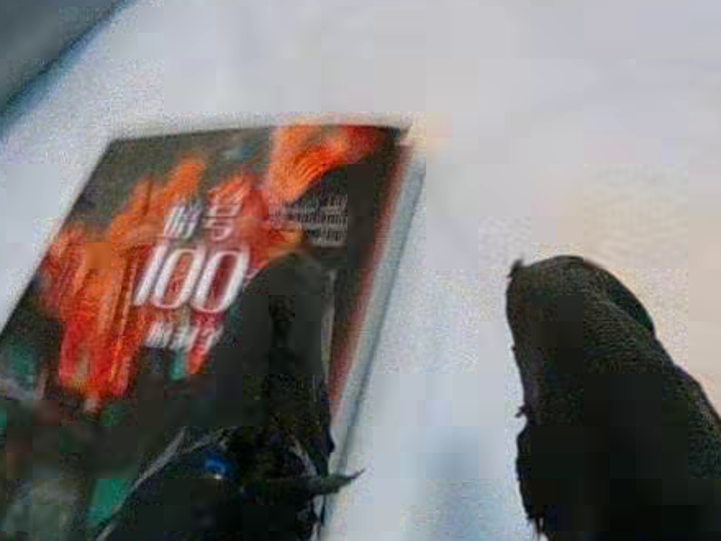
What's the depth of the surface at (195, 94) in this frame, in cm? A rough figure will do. 31 centimetres
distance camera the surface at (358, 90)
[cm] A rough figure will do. 27 centimetres
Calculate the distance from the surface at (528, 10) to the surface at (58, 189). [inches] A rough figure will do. 9 inches
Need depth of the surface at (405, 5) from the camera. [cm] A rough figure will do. 30 centimetres
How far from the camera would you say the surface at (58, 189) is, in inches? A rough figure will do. 12 inches
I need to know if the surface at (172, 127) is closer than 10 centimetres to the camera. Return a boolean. false
